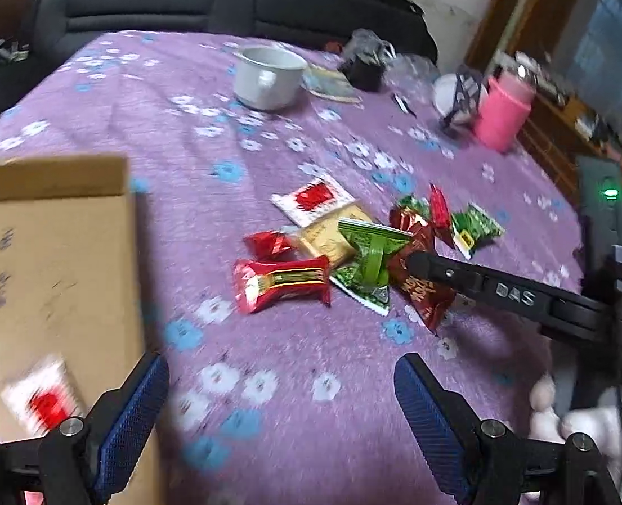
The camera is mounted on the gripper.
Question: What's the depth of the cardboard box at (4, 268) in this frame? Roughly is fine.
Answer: I'd say 16 cm.

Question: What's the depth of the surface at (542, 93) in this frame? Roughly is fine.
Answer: I'd say 109 cm.

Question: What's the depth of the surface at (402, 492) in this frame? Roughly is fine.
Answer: I'd say 16 cm.

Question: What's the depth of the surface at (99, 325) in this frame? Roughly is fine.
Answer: I'd say 17 cm.

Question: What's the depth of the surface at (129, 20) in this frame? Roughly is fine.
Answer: I'd say 102 cm.

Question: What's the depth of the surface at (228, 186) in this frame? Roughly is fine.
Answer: I'd say 29 cm.

